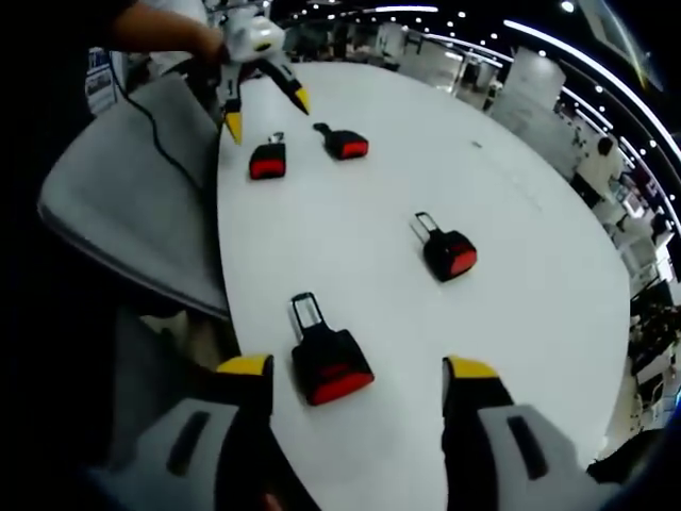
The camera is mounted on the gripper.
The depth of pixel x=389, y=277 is 21.7 centimeters.
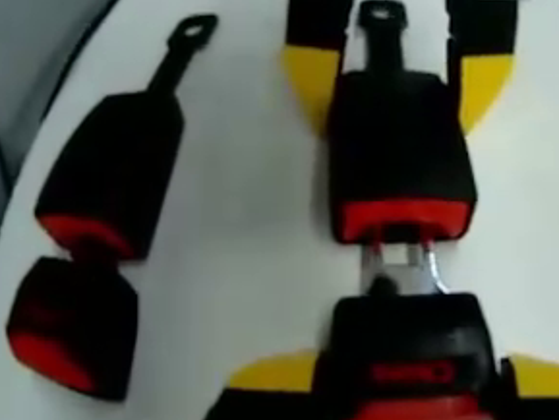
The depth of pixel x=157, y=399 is 13.7 centimeters.
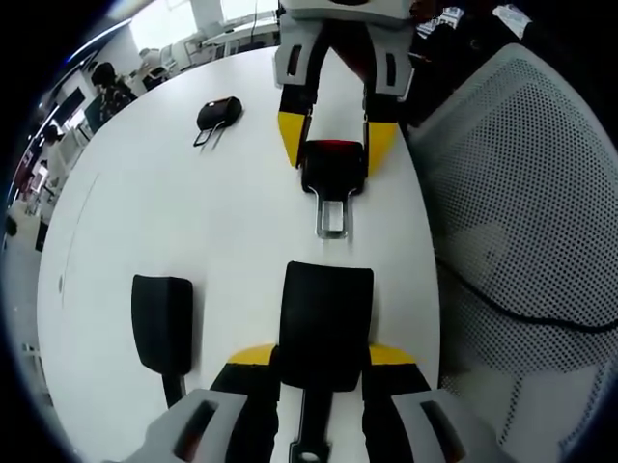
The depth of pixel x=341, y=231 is 14.6 centimeters.
